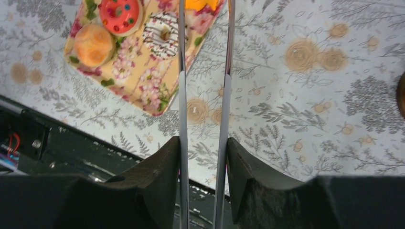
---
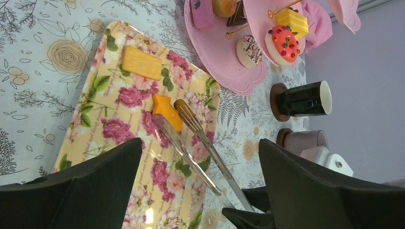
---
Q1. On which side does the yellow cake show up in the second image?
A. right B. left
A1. A

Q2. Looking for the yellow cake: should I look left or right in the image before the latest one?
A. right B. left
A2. B

